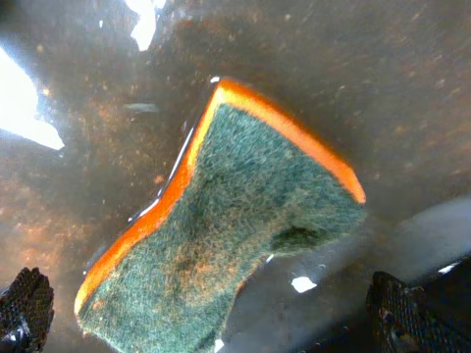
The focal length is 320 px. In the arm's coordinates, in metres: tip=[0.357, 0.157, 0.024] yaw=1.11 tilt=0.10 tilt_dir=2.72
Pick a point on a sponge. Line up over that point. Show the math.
Sponge: pixel (264, 197)
Spot straight below the gripper: (207, 245)
Error right in the picture ≈ 0.019 m
Error up in the picture ≈ 0.020 m
Picture right, in the arm's axes = (cos(yaw), sin(yaw)) = (cos(1.11), sin(1.11)) = (0.445, 0.896)
Picture up, in the arm's axes = (-sin(yaw), cos(yaw)) = (-0.896, 0.445)
Move = error right × picture right + error up × picture up = 0.019 × (0.445, 0.896) + 0.020 × (-0.896, 0.445) = (-0.009, 0.026) m
Target = tip + move = (0.357, 0.157) + (-0.009, 0.026) = (0.348, 0.183) m
Length of the move = √((-0.009)² + 0.026²) = 0.028 m
Lined up before the move (within 0.02 m)? 0.028 ≥ 0.02, so no
